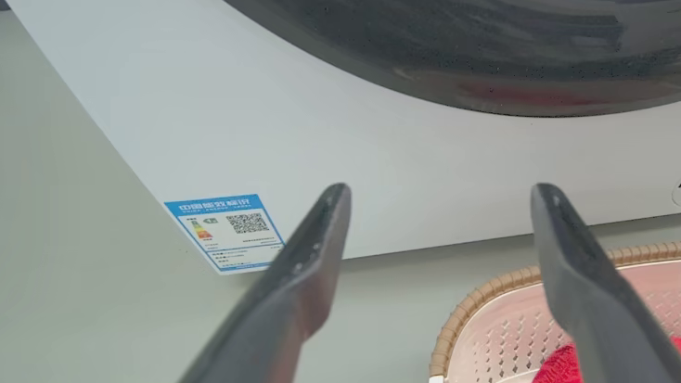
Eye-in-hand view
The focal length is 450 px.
estimated 3D distance, point (70,160) to point (677,310) = 70cm
camera depth of point (677,310) = 31cm
point (201,328) distance to camera = 47cm
line length point (632,243) to point (201,328) = 45cm
point (632,243) observed depth = 44cm
point (207,161) distance from lens = 35cm
